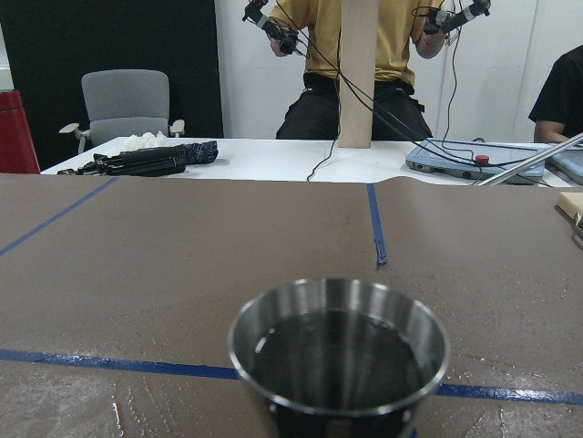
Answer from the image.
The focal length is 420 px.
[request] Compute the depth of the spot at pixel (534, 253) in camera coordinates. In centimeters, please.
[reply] Roughly 43.6 cm.
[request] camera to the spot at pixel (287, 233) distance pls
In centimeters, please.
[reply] Roughly 48.7 cm.
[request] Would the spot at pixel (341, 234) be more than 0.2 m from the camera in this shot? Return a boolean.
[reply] True
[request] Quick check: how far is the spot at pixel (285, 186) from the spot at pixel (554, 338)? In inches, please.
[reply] That's roughly 15.9 in.
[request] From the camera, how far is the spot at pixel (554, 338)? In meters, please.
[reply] That's 0.317 m.
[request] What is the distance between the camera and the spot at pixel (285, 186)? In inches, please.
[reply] It's about 24.9 in away.
